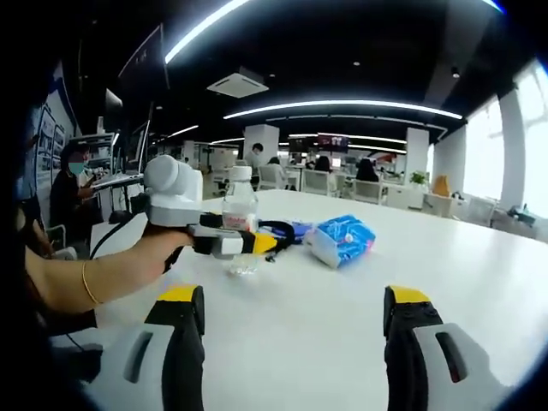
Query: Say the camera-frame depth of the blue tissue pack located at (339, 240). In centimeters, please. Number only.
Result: 34.7
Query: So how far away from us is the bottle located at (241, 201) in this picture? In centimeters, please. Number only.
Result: 25.4
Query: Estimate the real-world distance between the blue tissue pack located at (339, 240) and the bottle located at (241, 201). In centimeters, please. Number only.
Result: 20.4
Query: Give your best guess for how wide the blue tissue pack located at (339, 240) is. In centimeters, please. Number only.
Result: 9.4
